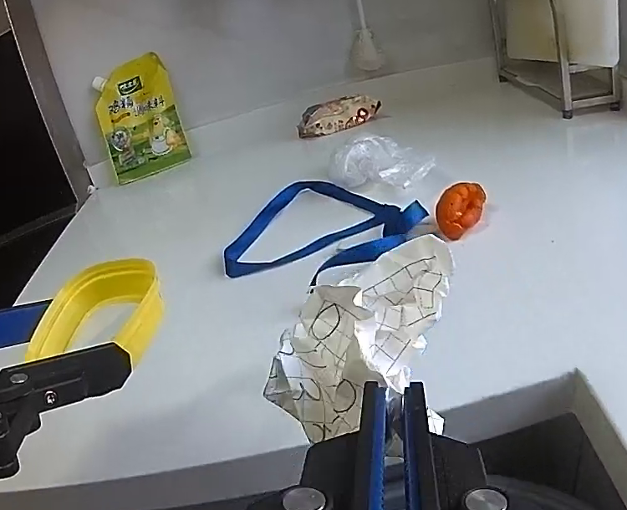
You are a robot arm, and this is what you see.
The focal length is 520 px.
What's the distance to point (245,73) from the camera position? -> approx. 72.8cm
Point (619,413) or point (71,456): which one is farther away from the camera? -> point (71,456)
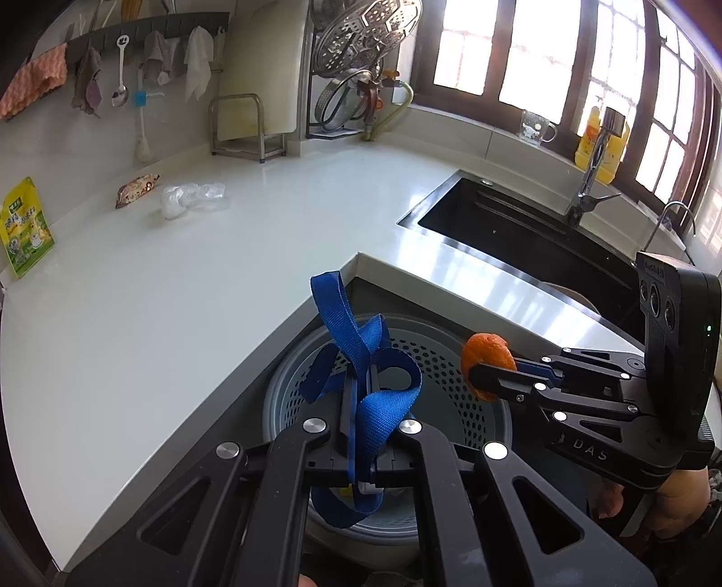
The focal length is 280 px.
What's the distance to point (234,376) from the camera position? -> approx. 20.0cm
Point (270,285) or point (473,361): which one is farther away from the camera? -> point (270,285)
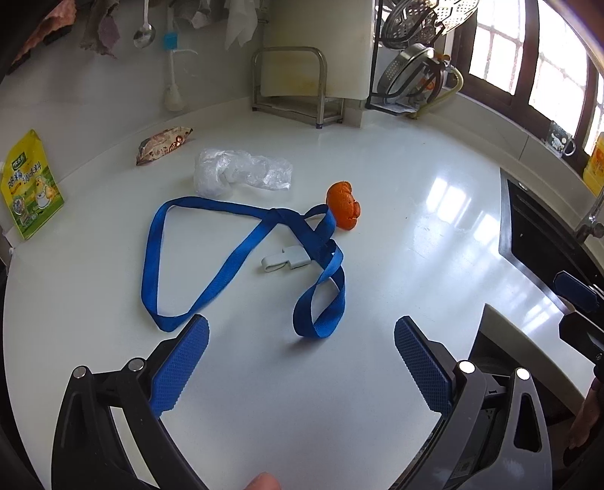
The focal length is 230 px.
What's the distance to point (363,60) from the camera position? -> approx. 27.7cm
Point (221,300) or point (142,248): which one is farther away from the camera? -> point (142,248)
